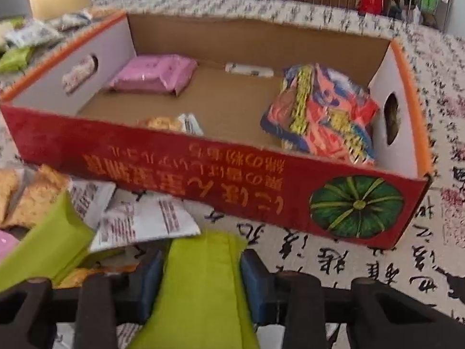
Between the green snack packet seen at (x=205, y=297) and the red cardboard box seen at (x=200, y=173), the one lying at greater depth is the red cardboard box.
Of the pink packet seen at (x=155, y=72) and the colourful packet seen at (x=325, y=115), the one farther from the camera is the pink packet.
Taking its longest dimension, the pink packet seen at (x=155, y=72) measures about 8 centimeters.
